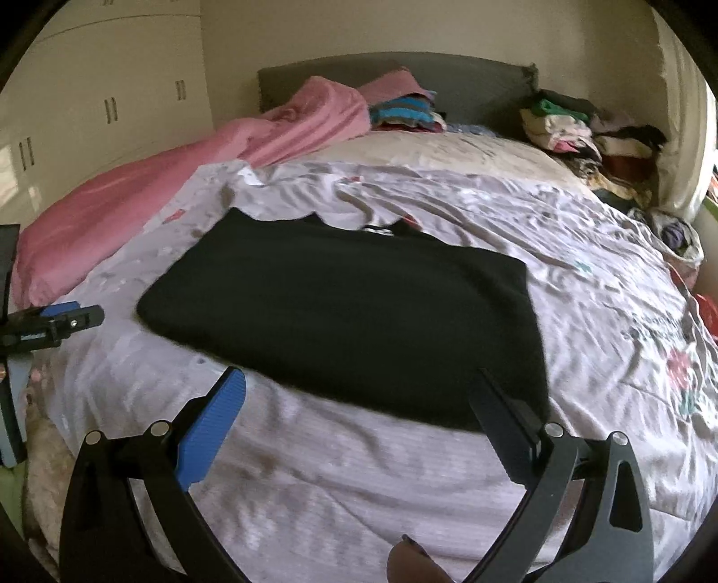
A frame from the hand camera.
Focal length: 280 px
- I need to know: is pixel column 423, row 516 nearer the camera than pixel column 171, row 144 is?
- Yep.
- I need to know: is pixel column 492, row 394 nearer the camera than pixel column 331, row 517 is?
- Yep.
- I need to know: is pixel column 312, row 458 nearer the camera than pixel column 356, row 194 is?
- Yep.
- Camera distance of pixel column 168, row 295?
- 26.8 cm.
